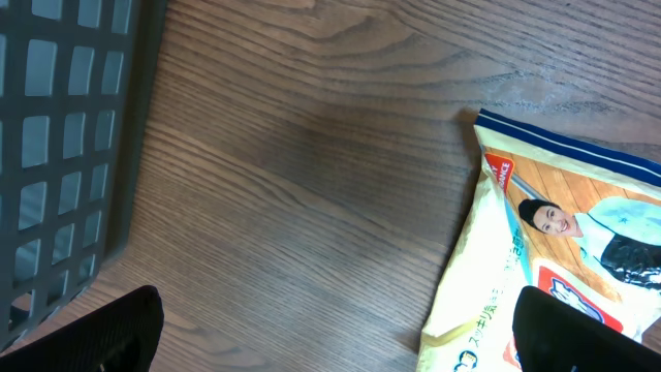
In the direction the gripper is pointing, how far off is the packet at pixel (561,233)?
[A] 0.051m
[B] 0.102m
B
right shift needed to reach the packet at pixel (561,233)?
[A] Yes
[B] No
A
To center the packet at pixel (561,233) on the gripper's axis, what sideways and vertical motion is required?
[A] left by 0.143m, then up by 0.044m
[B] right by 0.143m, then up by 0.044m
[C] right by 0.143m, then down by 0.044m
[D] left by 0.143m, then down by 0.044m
C
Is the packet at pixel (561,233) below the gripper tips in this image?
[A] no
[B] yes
A
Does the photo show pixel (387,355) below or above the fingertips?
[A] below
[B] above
A
